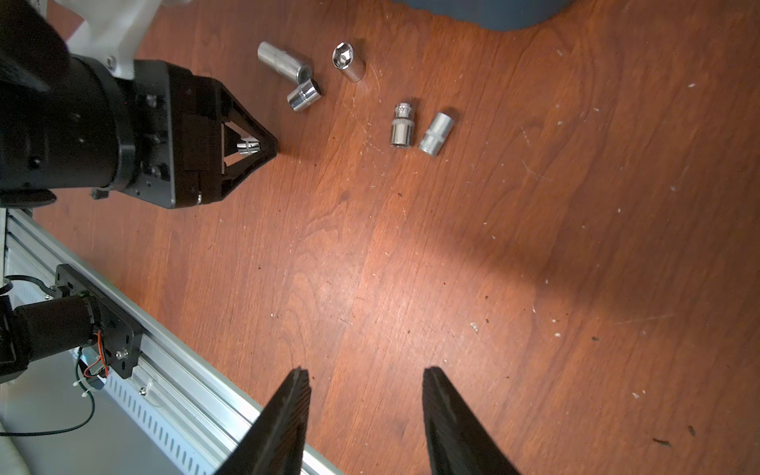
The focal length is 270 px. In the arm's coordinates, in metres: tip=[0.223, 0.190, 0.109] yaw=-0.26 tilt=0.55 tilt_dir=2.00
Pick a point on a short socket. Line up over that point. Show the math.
Short socket: pixel (402, 126)
Where the gripper would land: (424, 305)
Gap right in the picture ~ -0.014 m
Gap up in the picture ~ 0.113 m
Picture right, in the arm's axes = (cos(yaw), sin(yaw)) = (cos(-0.26), sin(-0.26)) = (0.966, -0.257)
Picture up, in the arm's axes = (-sin(yaw), cos(yaw)) = (0.257, 0.966)
Move = gap right * picture right + gap up * picture up = -0.014 * (0.966, -0.257) + 0.113 * (0.257, 0.966) = (0.016, 0.113) m
New position = tip + move = (0.223, 0.190) + (0.016, 0.113) = (0.239, 0.303) m
Length of the move = sqrt(0.016**2 + 0.113**2) = 0.114 m
Lined up to begin with (within 0.02 m)? 0.114 >= 0.02, so no
